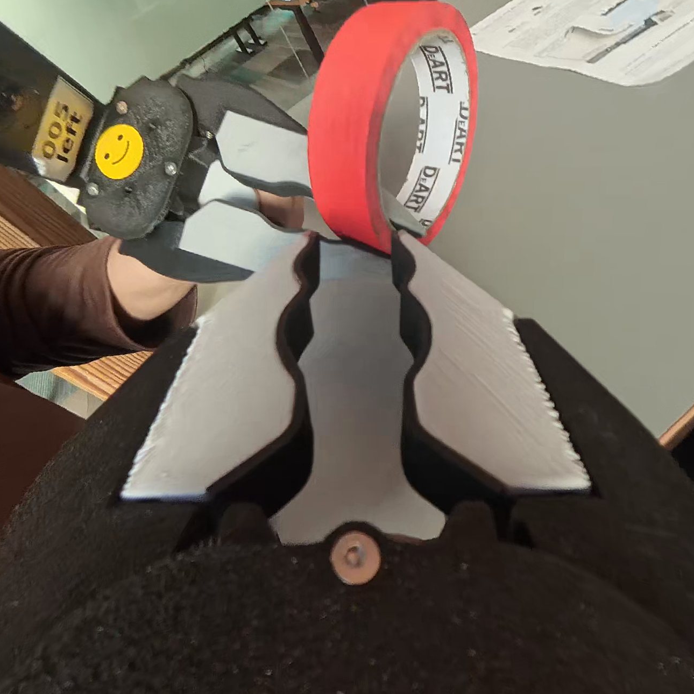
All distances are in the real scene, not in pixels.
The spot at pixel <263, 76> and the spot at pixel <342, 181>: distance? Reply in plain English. I'd say 4875mm.
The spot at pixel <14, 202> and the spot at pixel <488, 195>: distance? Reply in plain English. I'd say 651mm.
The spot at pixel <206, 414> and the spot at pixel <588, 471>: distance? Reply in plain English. I'd say 62mm.
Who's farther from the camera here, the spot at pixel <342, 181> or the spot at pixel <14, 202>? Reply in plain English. The spot at pixel <14, 202> is the more distant one.
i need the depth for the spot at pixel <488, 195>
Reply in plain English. It's 306mm away.
